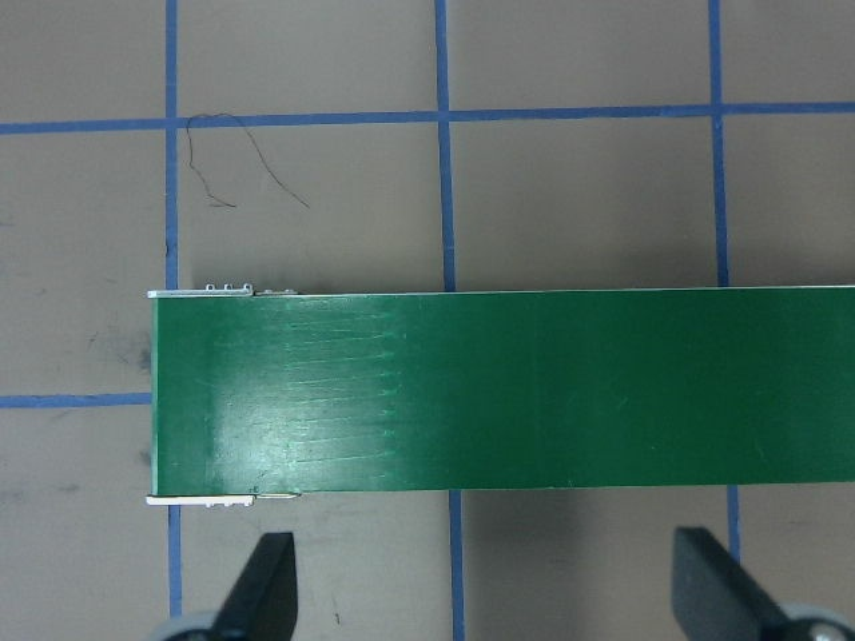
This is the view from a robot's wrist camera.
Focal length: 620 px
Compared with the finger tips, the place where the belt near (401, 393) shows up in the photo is higher.
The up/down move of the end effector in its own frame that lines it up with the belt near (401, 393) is 3 cm down.
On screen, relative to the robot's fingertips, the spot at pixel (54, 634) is lower.
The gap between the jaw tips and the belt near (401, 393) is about 31 cm.
